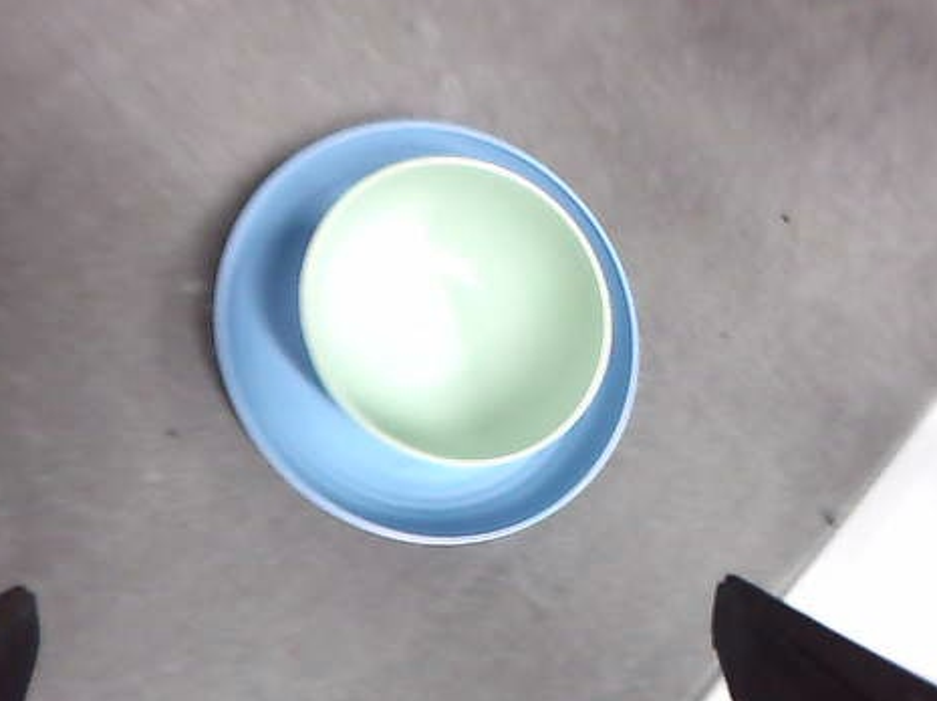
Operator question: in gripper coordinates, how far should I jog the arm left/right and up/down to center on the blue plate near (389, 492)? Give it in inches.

0.1 in right, 4.7 in down.

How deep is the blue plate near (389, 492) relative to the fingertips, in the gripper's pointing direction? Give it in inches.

10.6 in forward.

